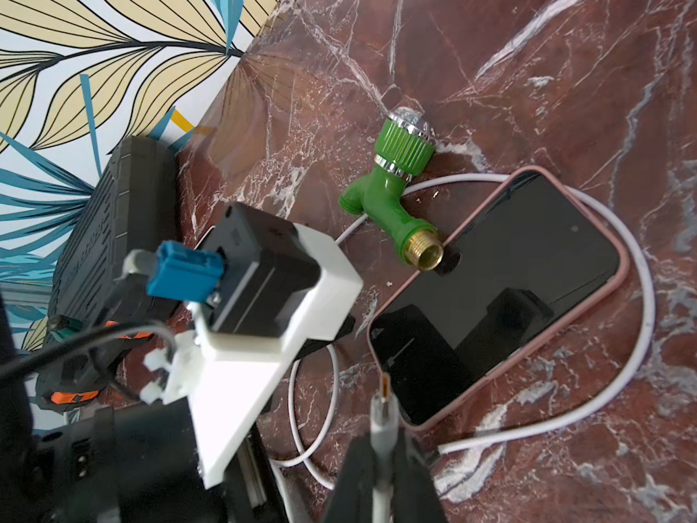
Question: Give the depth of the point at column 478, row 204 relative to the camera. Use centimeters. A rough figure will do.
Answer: 22

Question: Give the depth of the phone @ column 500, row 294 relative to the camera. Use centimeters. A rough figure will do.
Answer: 19

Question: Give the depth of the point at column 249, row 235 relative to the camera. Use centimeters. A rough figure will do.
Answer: 12

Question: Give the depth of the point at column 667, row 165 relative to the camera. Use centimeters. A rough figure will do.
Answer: 15

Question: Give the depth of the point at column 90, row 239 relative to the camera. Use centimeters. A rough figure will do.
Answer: 59

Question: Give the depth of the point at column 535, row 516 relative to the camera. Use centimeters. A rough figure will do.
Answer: 17

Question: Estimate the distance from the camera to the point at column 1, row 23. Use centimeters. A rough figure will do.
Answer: 46

